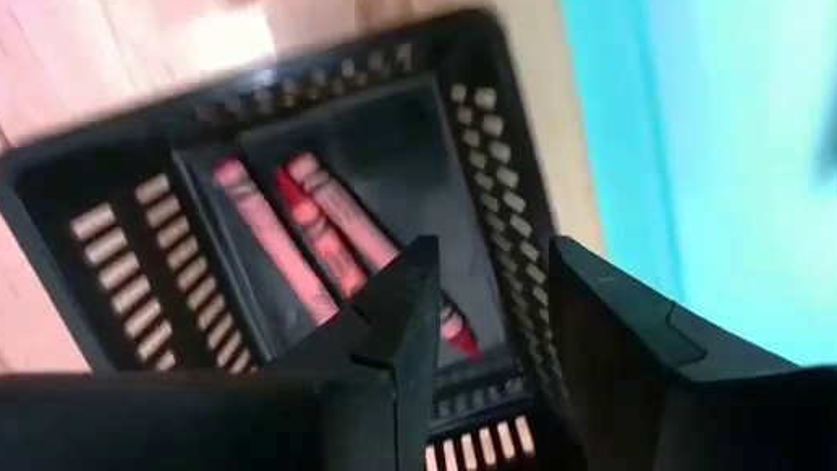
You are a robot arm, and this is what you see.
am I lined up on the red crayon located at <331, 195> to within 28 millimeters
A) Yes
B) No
B
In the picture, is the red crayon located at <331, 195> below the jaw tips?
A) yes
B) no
B
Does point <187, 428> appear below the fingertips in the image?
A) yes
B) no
A
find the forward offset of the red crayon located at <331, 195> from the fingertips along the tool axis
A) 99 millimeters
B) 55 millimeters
B
